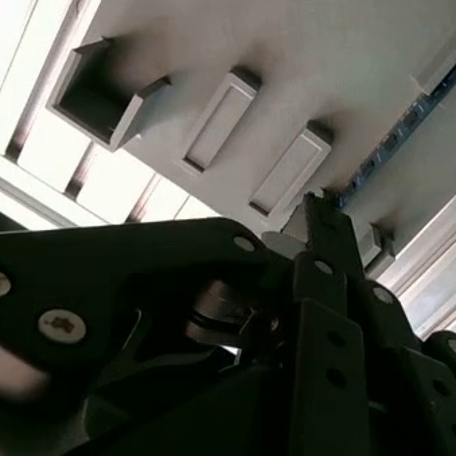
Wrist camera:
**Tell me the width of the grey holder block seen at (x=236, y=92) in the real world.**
1.8cm

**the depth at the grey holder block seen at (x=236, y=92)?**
26.8cm

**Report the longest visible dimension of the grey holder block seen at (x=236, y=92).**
6.0cm

